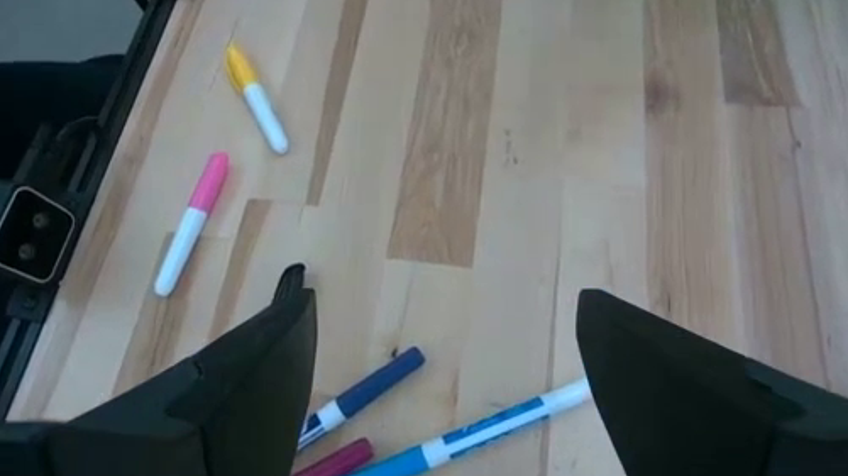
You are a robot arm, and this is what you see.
<question>Is the light-blue-capped marker @ 420,458 within a radius of 9 centimeters around the gripper fingertips? (yes/no)</question>
<answer>No.</answer>
